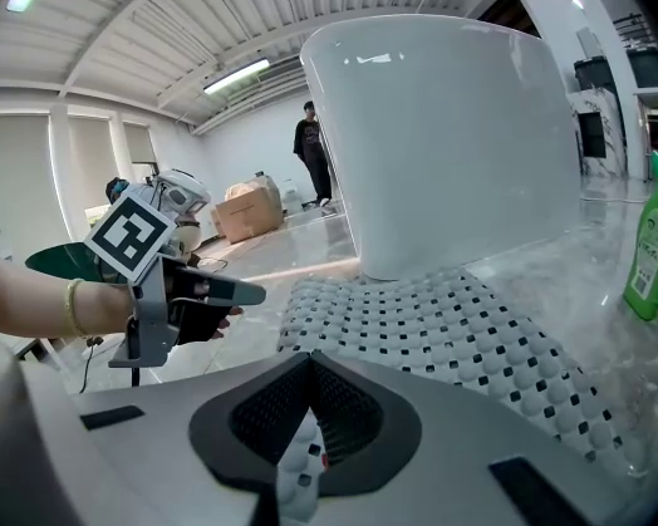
Which is further off, pixel [303, 96] or pixel [386, 106]? Tell me briefly. Answer: Pixel [303, 96], I'd say.
Based on this photo, what's the distance between pixel [212, 170] and pixel [303, 96]? Tell me briefly. Answer: Looks like 2.73 m.
Which of these two is further from the camera: pixel [255, 198], pixel [283, 180]? Answer in a sentence. Answer: That's pixel [283, 180].
Quick one: depth of pixel [406, 150]? Tell me briefly. Answer: 0.32 m from the camera.
distance camera pixel [212, 170]
Answer in a sentence. Answer: Its depth is about 3.80 m.
